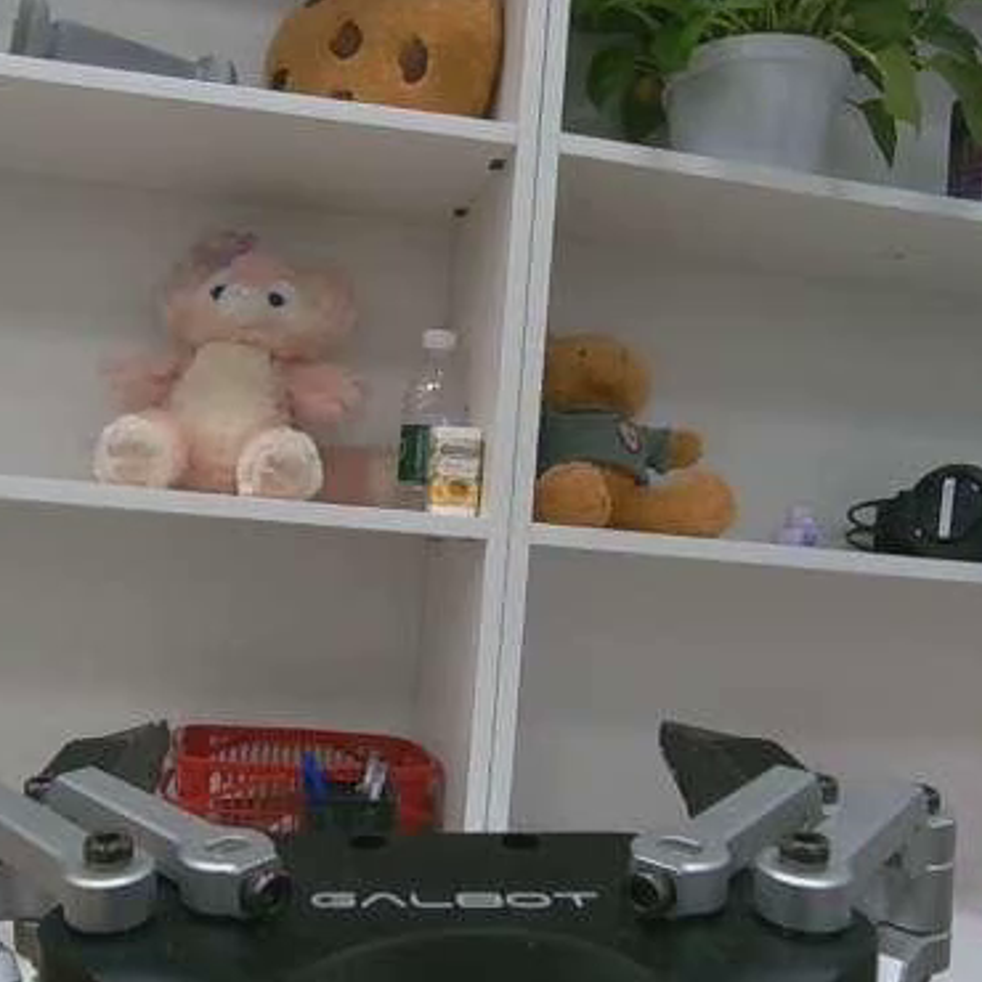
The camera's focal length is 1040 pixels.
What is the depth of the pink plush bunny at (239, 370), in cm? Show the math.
Real size: about 19.3 cm
Edge pixels: (164, 355), (359, 396)
Size in pixels = sqrt((359 - 164)^2 + (396 - 355)^2) = 199 px
Distance = focal length * real size / size in pixels = 1040 * 19.3 / 199 = 100.9 cm
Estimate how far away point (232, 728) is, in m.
1.071
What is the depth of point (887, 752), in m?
1.198
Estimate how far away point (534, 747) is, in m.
1.134
